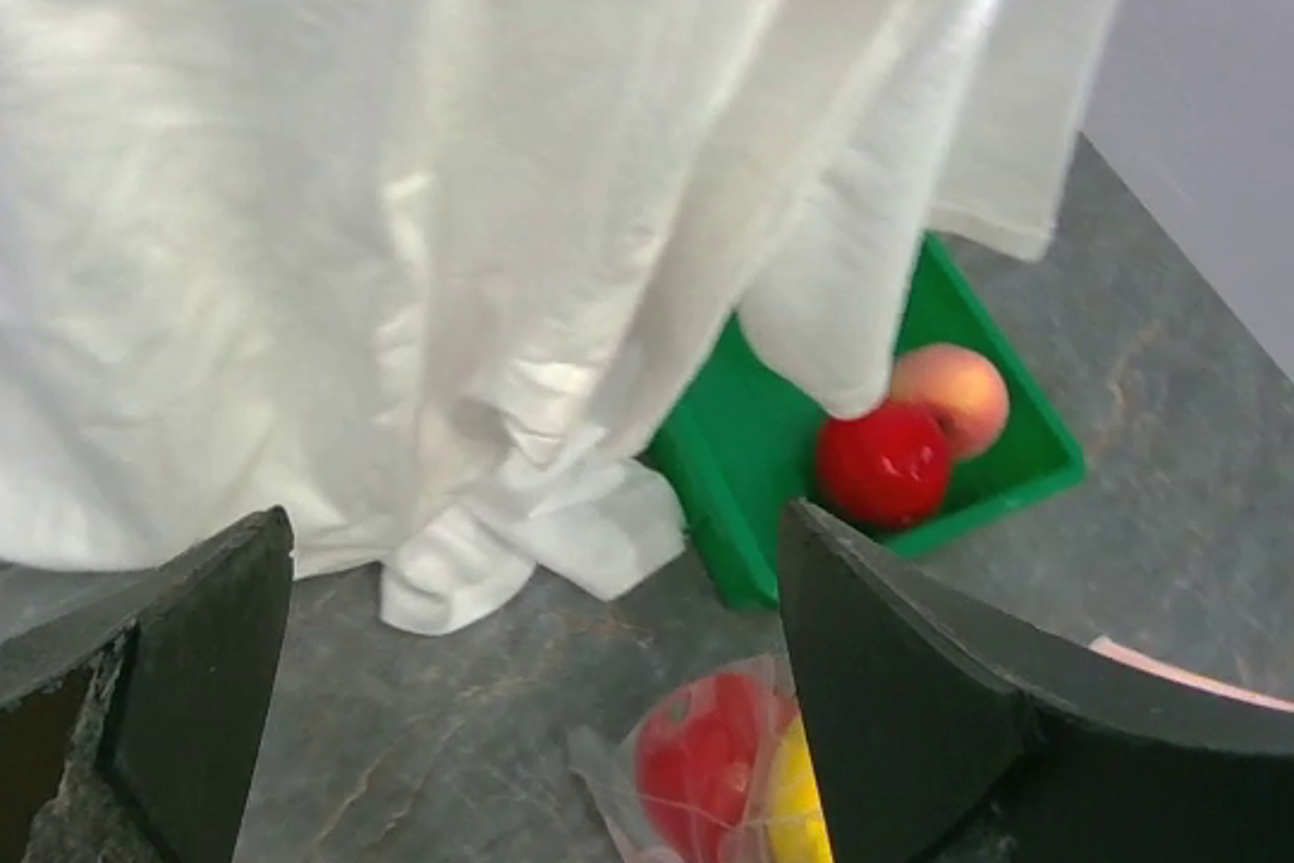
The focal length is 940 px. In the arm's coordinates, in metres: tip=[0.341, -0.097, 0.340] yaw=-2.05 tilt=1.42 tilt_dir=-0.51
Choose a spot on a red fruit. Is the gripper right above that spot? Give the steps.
Red fruit: at (881, 462)
Spot straight below the gripper: (379, 817)
Offset right in the picture ≈ 0.250 m
Offset up in the picture ≈ 0.177 m
Picture right, in the arm's axes = (cos(yaw), sin(yaw)) = (cos(-2.05), sin(-2.05)) = (-0.461, -0.887)
Picture up, in the arm's axes = (-sin(yaw), cos(yaw)) = (0.887, -0.461)
Move = offset right × picture right + offset up × picture up = 0.250 × (-0.461, -0.887) + 0.177 × (0.887, -0.461) = (0.042, -0.303) m
New position = tip + move = (0.341, -0.097) + (0.042, -0.303) = (0.383, -0.400) m
Distance to move = √(0.042² + (-0.303)²) = 0.306 m
Lined up (within 0.02 m)? 0.306 ≥ 0.02, so no
